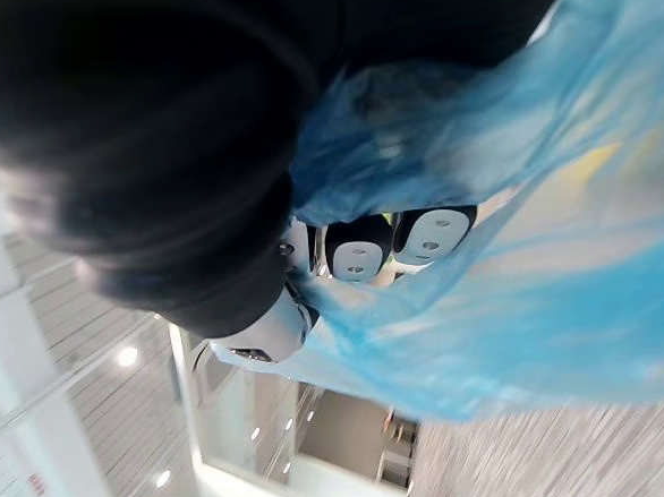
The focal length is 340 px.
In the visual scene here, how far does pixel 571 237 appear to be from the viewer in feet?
0.395

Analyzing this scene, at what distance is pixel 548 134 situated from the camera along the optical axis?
89mm

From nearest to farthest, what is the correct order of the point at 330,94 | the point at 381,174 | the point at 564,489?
1. the point at 330,94
2. the point at 381,174
3. the point at 564,489

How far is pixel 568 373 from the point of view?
15.3 cm

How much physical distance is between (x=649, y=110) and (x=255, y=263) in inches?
3.86

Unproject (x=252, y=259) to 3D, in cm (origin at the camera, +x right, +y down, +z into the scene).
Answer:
(-1.5, 0.2, 6.5)

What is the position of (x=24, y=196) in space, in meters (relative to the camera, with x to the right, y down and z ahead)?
(-0.042, -0.007, 0.046)

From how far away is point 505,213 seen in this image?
116 millimetres

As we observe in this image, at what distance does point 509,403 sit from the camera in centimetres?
18.1

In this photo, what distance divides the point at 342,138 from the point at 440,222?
3.8 centimetres

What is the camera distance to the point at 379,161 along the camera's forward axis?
0.287 feet

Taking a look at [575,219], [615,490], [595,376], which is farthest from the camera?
[615,490]

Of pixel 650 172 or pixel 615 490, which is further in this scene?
pixel 615 490

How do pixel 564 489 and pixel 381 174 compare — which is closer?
pixel 381 174

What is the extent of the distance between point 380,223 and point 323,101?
0.134ft

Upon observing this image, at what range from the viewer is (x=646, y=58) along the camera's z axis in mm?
75

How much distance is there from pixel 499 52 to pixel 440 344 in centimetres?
12.7

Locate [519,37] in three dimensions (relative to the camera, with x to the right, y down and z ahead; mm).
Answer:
(32, -36, 61)

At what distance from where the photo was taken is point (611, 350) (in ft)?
0.432

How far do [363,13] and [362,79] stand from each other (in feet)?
0.054

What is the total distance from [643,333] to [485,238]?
5.8 cm

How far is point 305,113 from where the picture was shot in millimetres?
61
